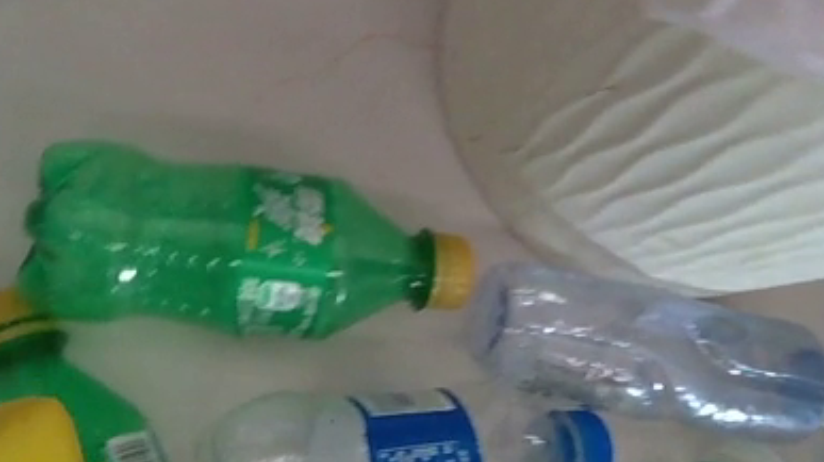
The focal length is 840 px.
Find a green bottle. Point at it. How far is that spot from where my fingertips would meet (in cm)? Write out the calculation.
Where the fingertips would meet: pixel (460, 440), depth ~ 9.4 cm
Green bottle: pixel (222, 248), depth ~ 27.8 cm
Forward = object depth - fingertip depth = 27.8 - 9.4 = 18.4 cm
Right of the fingertips ~ -7.6 cm
Down from the fingertips ~ 0.5 cm
Distance = sqrt(forward**2 + right**2 + down**2) = sqrt(18.4**2 + (-7.6)**2 + 0.5**2) = 19.9 cm
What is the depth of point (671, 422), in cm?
35.8
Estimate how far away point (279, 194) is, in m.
0.292
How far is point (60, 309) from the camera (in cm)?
27.2
